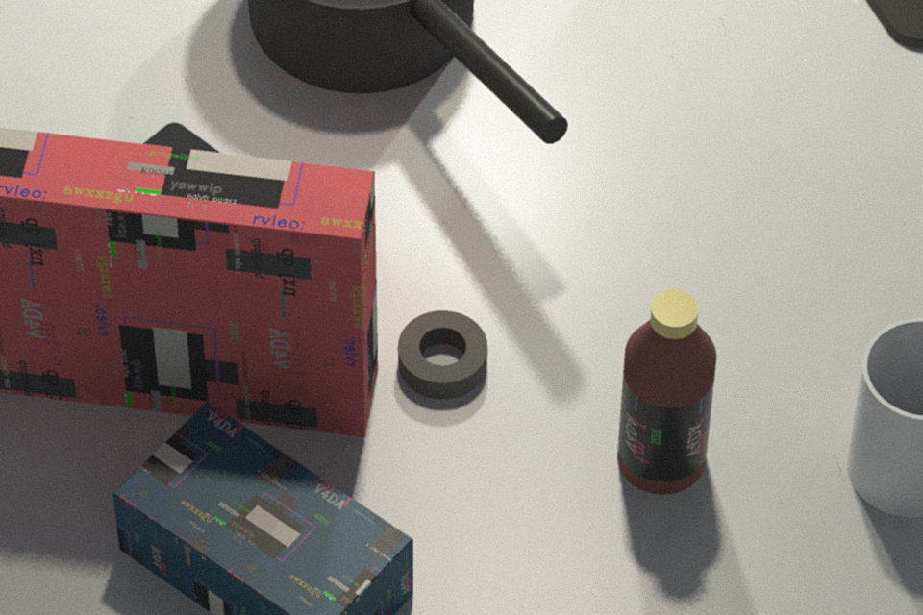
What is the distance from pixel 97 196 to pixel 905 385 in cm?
55.4

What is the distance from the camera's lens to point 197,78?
2695 millimetres

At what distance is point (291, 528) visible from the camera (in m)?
2.384

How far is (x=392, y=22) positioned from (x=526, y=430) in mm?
319

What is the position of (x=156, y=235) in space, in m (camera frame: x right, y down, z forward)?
(-0.193, -0.045, 2.361)

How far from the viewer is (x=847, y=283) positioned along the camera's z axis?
2589 mm

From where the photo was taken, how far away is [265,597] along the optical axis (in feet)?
7.719

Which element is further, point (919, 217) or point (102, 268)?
point (919, 217)

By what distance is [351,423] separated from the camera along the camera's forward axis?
2496mm

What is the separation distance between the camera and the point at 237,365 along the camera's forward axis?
8.077ft

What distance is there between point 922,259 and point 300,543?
51.3 cm

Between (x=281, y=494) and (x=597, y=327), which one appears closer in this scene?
(x=281, y=494)

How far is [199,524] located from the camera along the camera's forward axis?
2385mm

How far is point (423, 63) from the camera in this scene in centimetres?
268.2

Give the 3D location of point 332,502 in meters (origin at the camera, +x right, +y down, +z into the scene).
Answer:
(-0.083, 0.125, 2.396)

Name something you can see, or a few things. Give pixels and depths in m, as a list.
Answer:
- bottle [666,397]: 2.393 m

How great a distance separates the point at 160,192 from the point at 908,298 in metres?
0.551
